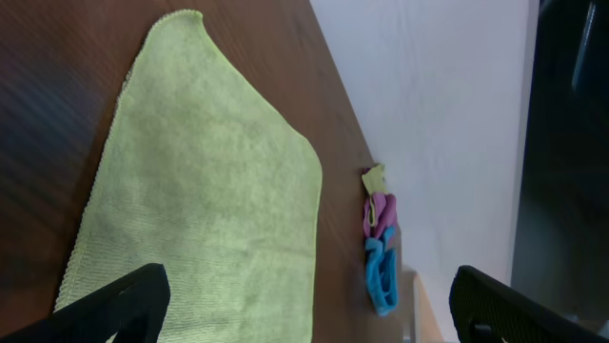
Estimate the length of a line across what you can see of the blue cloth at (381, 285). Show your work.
True size: about 17.6 cm
Edge pixels: (380, 239), (382, 316)
Size in pixels = sqrt((382 - 380)^2 + (316 - 239)^2) = 77 px
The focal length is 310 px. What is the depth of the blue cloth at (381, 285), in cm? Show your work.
Distance = focal length * true size / size in pixels = 310 * 17.6 / 77 = 70.9 cm
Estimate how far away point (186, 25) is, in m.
0.262
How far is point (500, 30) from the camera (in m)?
0.579
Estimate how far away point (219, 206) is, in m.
0.271
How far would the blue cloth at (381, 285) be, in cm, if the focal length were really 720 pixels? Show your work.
Distance = focal length * true size / size in pixels = 720 * 17.6 / 77 = 164.6 cm
